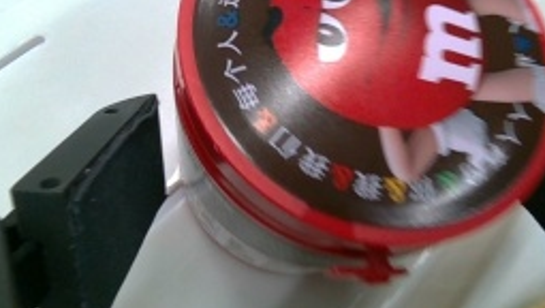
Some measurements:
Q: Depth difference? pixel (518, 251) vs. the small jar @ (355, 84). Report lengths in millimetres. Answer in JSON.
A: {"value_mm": 77}
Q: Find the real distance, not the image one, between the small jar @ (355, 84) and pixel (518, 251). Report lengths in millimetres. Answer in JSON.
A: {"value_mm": 109}
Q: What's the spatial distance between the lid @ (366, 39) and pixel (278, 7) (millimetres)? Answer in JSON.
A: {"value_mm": 15}
